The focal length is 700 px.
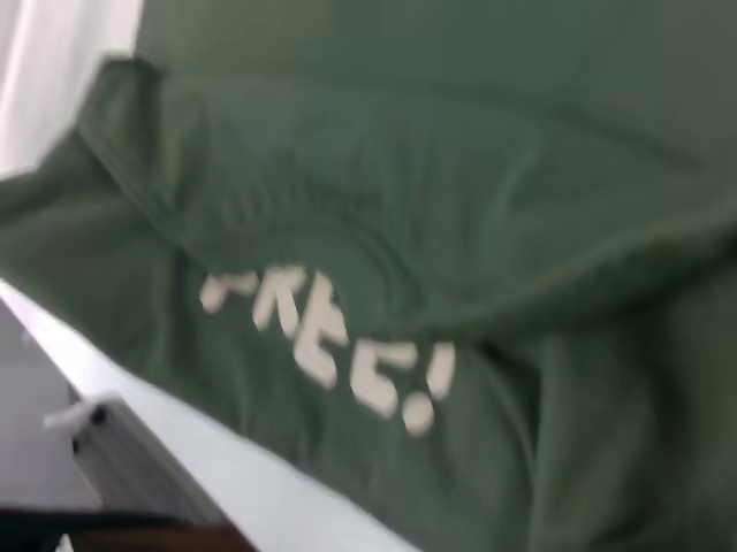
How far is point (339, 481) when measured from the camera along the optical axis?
0.31 m

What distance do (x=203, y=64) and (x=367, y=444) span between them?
273mm

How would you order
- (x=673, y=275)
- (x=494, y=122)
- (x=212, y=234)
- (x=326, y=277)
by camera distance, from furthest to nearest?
(x=212, y=234), (x=326, y=277), (x=494, y=122), (x=673, y=275)

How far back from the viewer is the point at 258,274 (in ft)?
1.22

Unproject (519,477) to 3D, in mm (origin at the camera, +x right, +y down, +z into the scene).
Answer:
(52, 71, 249)

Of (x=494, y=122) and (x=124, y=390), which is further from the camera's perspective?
(x=124, y=390)

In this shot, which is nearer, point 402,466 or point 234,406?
point 402,466

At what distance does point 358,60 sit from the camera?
336 millimetres

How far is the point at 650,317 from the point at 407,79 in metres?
0.15

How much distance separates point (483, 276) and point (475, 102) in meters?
0.07

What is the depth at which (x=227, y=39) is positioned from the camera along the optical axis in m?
0.42

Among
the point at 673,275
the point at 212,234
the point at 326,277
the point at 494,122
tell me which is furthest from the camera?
the point at 212,234

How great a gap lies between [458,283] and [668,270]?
7.9 centimetres

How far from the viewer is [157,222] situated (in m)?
0.45

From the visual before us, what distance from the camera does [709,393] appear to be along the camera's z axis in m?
0.21

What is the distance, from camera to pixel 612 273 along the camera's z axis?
8.91 inches

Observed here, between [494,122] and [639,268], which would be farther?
[494,122]

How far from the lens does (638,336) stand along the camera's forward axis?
9.04 inches

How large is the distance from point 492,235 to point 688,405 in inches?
3.50

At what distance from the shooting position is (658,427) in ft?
0.72

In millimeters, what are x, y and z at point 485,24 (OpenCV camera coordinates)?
(44, -102, 281)

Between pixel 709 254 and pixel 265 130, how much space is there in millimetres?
242

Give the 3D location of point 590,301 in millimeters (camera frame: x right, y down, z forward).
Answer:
(72, 8, 233)
